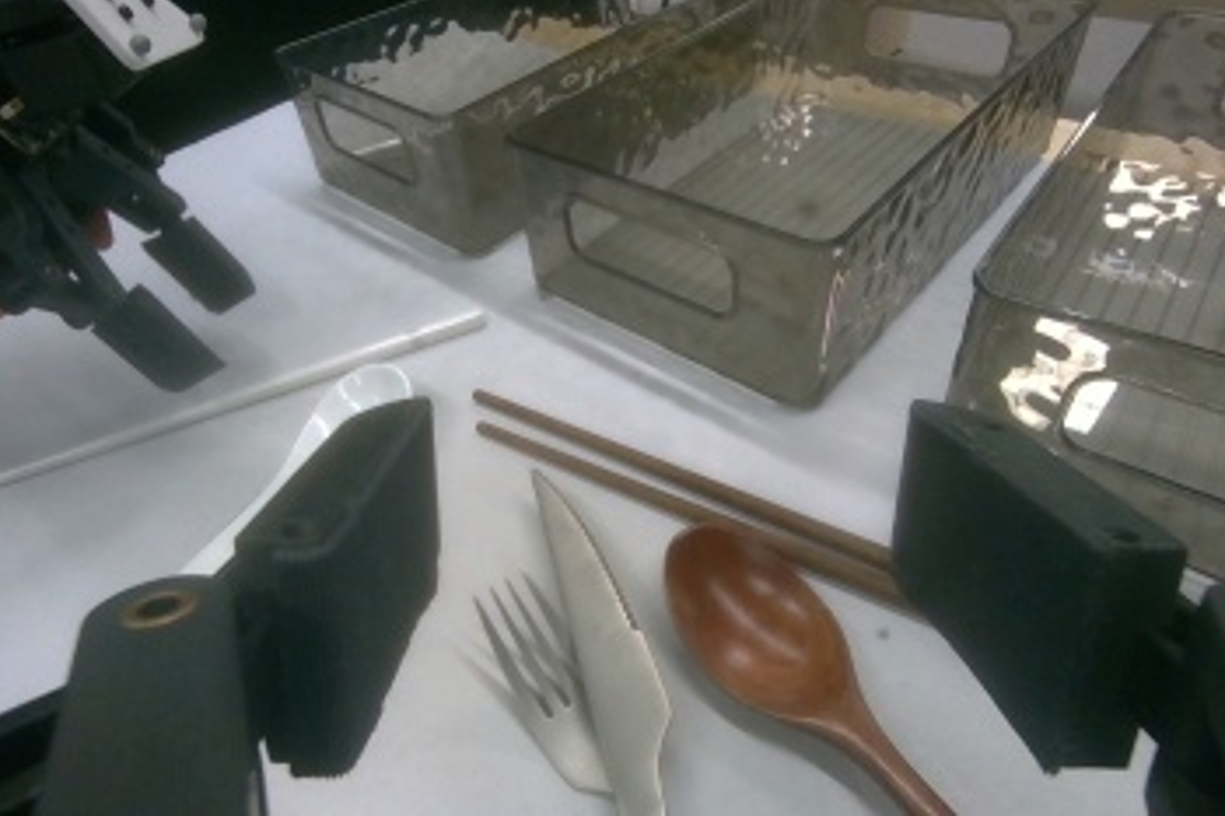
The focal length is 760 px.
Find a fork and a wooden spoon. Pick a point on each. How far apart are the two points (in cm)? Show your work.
Fork: at (533, 656), depth ≈ 23.1 cm
Wooden spoon: at (754, 621), depth ≈ 21.2 cm
Gap across the image ≈ 6.5 cm
Depth gap = 23.1 − 21.2 = 1.9 cm
Distance = √(gap across the image² + depth gap²) = √(6.5² + 1.9²) = 6.8 cm
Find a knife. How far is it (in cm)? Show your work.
Location: (628, 702)
Edge pixels: (574, 648), (639, 632)
Size in pixels = √((639 − 574)² + (648 − 632)²) = 67 px
True size ≈ 1.9 cm
Depth = focal length × true size ÷ size in pixels = 760 × 1.9 ÷ 67 = 21.6 cm
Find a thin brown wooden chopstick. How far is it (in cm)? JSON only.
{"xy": [698, 485], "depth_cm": 27.0}
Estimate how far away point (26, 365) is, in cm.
36.3
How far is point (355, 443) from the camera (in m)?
0.085
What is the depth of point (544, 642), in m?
0.233
